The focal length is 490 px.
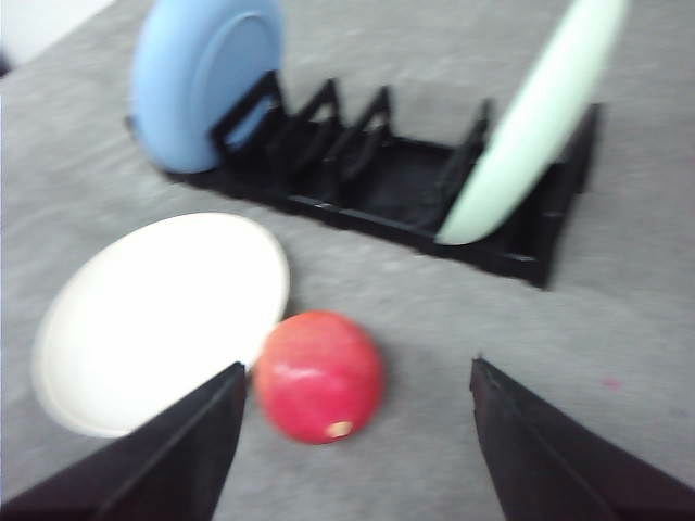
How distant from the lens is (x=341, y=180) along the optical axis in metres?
0.412

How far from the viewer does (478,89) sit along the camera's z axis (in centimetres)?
52.2

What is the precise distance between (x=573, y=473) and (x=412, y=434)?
248 mm

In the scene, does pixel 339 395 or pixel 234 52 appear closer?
pixel 339 395

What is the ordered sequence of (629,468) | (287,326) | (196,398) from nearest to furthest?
(629,468)
(196,398)
(287,326)

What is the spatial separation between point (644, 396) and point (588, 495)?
0.887ft

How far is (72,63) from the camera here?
758 millimetres

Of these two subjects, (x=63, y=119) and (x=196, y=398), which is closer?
(x=196, y=398)

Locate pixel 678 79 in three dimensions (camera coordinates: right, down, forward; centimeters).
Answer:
(30.5, -17.1, 46.8)

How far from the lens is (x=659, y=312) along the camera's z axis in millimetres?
329

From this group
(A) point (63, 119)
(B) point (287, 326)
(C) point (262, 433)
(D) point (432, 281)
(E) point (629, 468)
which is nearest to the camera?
(E) point (629, 468)

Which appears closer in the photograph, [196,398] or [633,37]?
[196,398]

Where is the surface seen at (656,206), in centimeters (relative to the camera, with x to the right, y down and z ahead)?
(23.2, -4.1, 38.2)

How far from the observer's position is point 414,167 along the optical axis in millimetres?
456

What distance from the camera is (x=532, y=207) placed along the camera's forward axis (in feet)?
1.115

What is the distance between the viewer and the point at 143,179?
1.766ft

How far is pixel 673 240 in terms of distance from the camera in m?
0.361

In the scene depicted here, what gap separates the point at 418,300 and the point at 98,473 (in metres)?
0.309

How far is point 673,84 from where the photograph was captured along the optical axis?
1.524 ft

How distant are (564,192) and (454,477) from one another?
0.608 feet

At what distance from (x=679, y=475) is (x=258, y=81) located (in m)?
0.438

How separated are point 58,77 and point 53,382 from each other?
1.824 feet

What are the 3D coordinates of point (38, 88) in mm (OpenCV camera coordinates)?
(-472, -253, 729)
